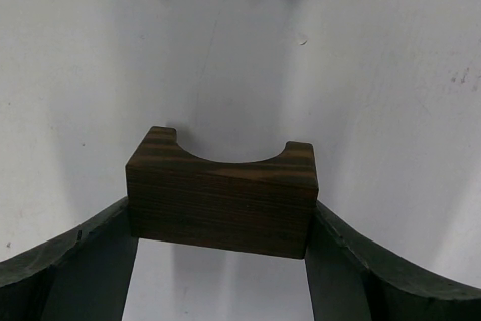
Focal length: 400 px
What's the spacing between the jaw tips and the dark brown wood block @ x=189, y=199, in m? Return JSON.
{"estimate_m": 0.023}
